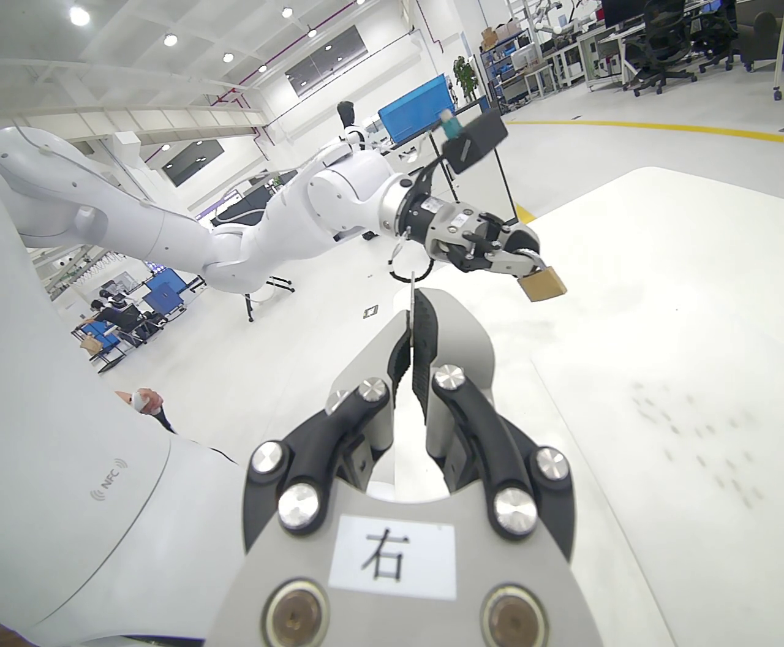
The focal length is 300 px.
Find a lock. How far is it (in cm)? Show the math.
Pixel: (542, 283)
Edge pixels: (521, 285), (549, 266)
Size in the image = √((549 - 521)² + (285 - 266)²) = 34 px
Physical size ≈ 3.5 cm
Distance = focal length · physical size / size in the image = 300 · 3.5 / 34 = 30.9 cm
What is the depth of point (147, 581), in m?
0.223
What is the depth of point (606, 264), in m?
0.421
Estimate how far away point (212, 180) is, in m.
5.632
